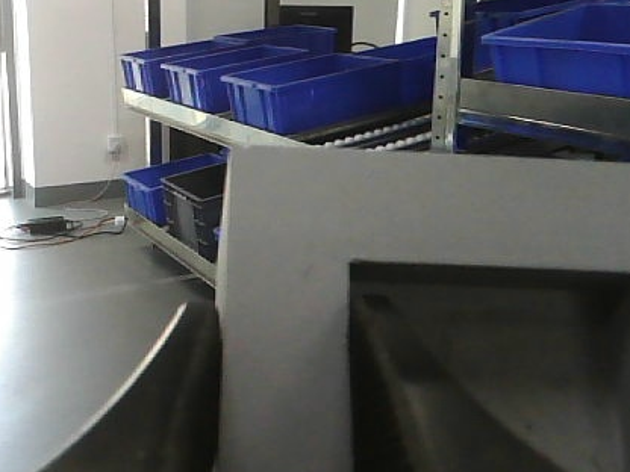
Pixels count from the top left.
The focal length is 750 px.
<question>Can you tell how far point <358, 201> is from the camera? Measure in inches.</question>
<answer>4.4 in.</answer>
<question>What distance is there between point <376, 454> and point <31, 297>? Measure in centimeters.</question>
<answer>315.1 cm.</answer>
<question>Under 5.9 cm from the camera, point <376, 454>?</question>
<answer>No.</answer>
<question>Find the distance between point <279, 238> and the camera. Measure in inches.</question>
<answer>4.2 in.</answer>
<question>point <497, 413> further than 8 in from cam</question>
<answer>No.</answer>
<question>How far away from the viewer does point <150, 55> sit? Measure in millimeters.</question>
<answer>3076 mm.</answer>
